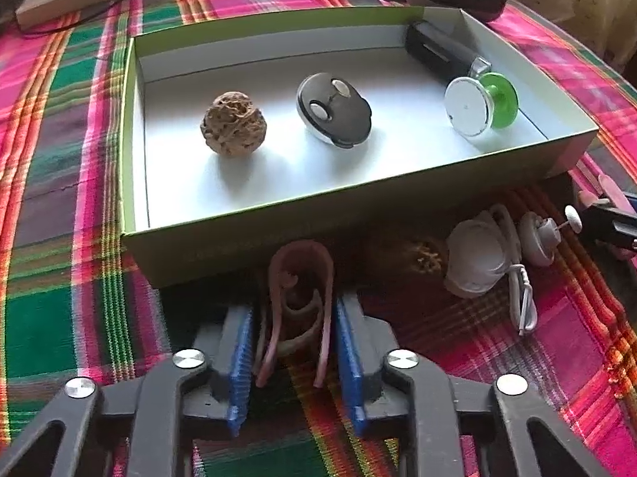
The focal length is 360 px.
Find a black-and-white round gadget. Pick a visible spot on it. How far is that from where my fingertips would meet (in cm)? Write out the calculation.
Where the fingertips would meet: pixel (293, 292), depth: about 13.1 cm
Black-and-white round gadget: pixel (335, 112), depth: about 16.5 cm
Ahead = object depth - fingertip depth = 16.5 - 13.1 = 3.4 cm
Right of the fingertips: about 1.9 cm
Down from the fingertips: about -7.5 cm
Total distance = sqrt(ahead^2 + right^2 + down^2) = sqrt(3.4^2 + 1.9^2 + (-7.5)^2) = 8.5 cm
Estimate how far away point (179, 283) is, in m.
0.130
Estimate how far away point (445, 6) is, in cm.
29.6
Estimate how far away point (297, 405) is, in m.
0.104
